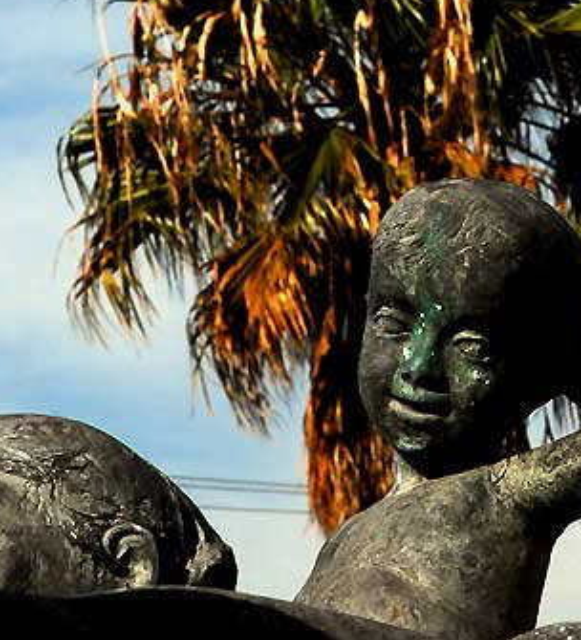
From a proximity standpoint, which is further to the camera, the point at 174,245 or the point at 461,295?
the point at 174,245

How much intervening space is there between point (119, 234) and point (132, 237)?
142mm

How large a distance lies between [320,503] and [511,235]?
10443mm

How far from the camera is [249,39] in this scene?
1668cm

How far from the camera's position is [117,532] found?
5.20m

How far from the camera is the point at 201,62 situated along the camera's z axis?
1681 centimetres

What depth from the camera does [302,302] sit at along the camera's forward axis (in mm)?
16267

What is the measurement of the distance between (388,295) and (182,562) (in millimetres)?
776

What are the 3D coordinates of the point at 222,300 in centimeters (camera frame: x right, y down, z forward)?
(-36, -10, 1651)

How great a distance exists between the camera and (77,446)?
5.29 meters

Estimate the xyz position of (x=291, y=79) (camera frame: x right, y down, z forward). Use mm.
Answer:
(5, -1302, 16787)

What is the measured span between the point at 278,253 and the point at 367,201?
1.89 feet

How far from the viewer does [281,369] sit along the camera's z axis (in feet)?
54.3

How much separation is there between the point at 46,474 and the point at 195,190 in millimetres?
11589

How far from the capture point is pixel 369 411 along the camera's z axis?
5.83m

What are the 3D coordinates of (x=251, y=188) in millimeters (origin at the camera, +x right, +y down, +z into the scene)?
(-209, -705, 16610)

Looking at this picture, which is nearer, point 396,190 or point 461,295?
point 461,295

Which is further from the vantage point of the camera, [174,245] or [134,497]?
[174,245]

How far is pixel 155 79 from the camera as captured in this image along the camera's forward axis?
16785mm

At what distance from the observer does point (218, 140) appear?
16610mm

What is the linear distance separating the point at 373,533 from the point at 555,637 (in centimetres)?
197
